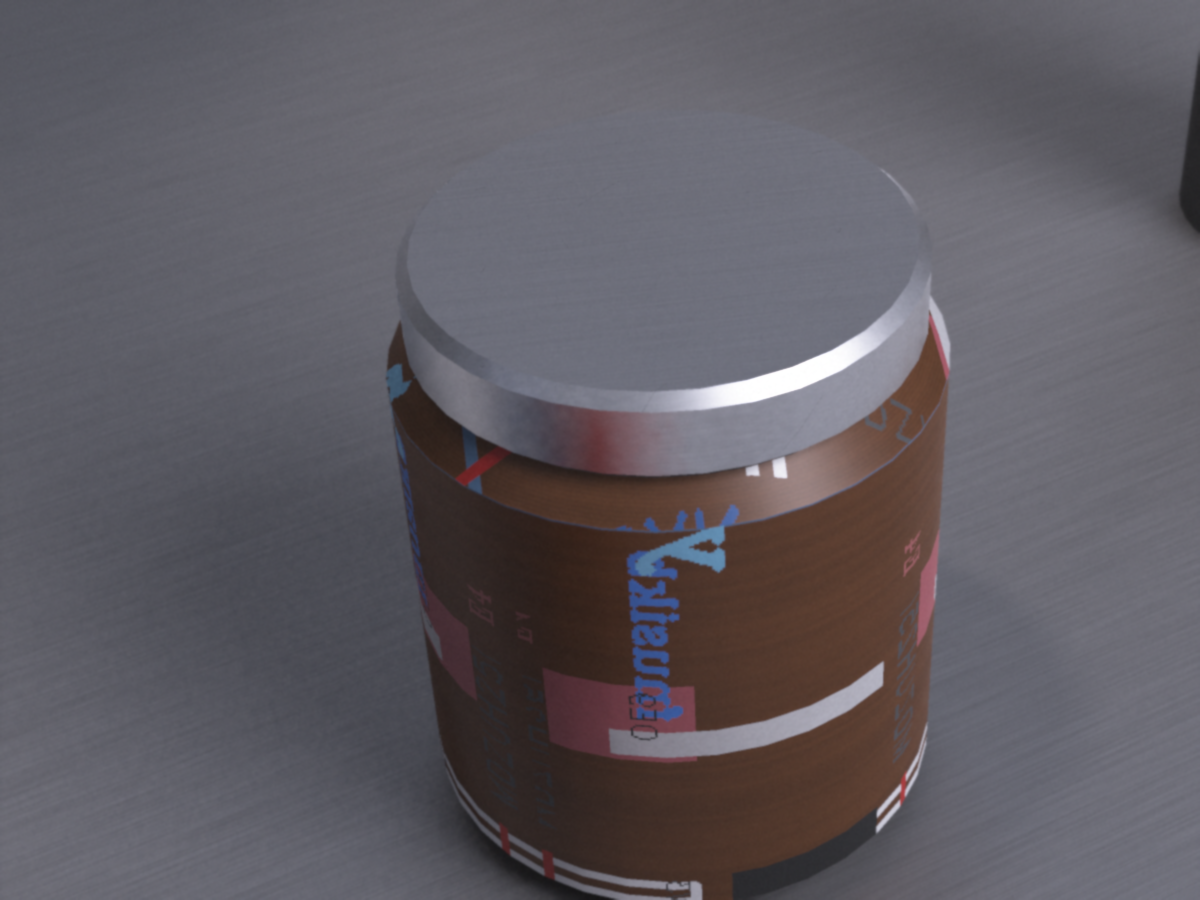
### How far is the jar located at column 674, row 496 from me, looking through this camera?
Options: 0.196 m | 0.419 m | 0.286 m | 0.613 m
0.286 m

### how far between the jar located at column 674, row 496 and pixel column 618, row 150
Options: 0.068 m | 0.115 m | 0.040 m
0.068 m

### Looking at this photo, is pixel column 424, row 733 farther from the camera than pixel column 773, row 355?
Options: Yes | No
Yes

### what is distance of pixel column 618, row 150 to the camera
Options: 0.547 m | 0.327 m
0.327 m

### Is the camera closer to pixel column 784, row 331 than to pixel column 769, row 60?
Options: Yes | No
Yes

### What's the as-the-crow-flies distance from pixel column 773, row 355 to pixel column 424, row 733?
Options: 0.128 m | 0.090 m
0.128 m

